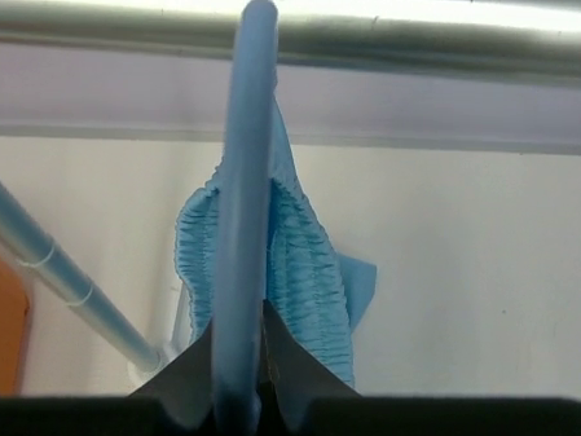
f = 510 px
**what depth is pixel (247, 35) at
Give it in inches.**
3.4 in.

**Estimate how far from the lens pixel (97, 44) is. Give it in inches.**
4.4 in.

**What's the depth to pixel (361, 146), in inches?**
26.7 in.

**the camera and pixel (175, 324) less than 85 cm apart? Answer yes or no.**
Yes.

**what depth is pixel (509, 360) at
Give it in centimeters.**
53.9 cm.

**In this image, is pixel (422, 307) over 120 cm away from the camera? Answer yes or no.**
No.

